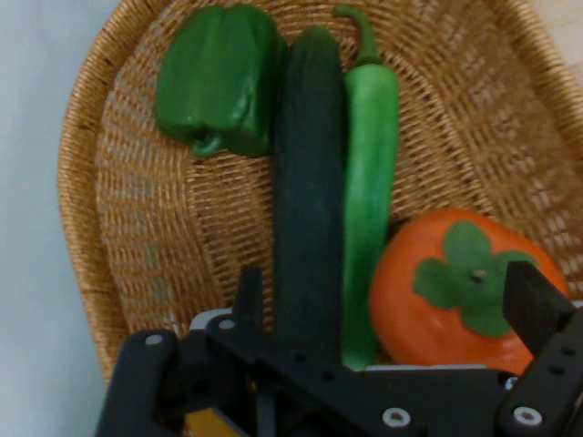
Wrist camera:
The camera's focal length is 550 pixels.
Looking through the camera, point (x=466, y=389) is about 11.0 cm away.
Measured from the camera, the bell pepper at (x=218, y=77) is 29.2 cm away.
The camera sees the cucumber at (x=310, y=181) at a depth of 27.7 cm.
Of the chili pepper at (x=370, y=181) and point (x=404, y=300), the one with the larger depth is the chili pepper at (x=370, y=181).
